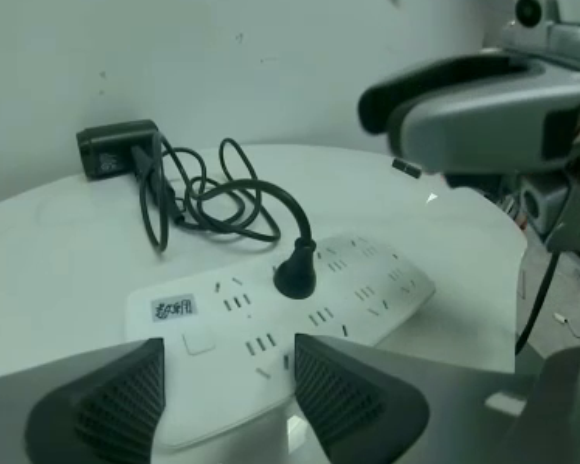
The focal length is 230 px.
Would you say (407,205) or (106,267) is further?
(407,205)

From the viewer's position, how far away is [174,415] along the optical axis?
2.97 inches

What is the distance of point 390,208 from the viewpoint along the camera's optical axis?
1.217 ft

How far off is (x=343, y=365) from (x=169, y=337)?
0.252 ft

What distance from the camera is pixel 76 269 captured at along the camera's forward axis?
0.14 m

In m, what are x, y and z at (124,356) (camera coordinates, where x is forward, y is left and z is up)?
(0.063, 0.055, -0.045)

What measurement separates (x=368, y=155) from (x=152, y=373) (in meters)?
0.66

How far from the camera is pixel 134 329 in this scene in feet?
0.30

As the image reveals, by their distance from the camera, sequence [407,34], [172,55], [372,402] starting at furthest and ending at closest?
[407,34]
[172,55]
[372,402]

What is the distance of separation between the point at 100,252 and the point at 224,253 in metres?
0.12

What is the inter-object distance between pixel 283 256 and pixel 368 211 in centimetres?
24.1

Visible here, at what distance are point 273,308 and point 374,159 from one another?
589 mm

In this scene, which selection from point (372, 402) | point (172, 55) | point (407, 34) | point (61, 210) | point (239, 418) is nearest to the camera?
point (372, 402)

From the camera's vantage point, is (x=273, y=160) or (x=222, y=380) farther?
(x=273, y=160)

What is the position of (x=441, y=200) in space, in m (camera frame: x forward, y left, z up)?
(0.466, -0.315, 0.060)

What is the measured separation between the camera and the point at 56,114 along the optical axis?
20.9cm

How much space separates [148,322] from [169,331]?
1.2cm

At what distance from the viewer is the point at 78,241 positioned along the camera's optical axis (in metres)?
0.17

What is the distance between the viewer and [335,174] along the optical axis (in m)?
0.45

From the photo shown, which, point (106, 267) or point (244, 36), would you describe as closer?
point (106, 267)

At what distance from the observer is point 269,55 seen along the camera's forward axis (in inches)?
16.10

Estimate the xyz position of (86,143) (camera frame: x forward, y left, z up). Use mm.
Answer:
(217, 259, 118)

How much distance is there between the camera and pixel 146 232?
197 mm
